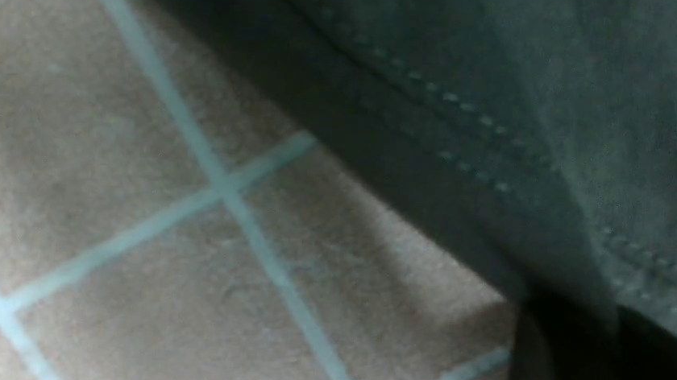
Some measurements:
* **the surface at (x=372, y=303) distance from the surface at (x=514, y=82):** 4.3 cm.
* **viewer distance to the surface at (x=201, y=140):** 11.3 cm.
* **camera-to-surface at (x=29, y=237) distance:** 11.3 cm.
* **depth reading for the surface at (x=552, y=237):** 11.6 cm.
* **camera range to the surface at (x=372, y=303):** 12.3 cm.
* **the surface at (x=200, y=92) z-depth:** 11.1 cm.
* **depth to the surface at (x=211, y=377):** 12.2 cm.
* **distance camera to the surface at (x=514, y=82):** 11.6 cm.
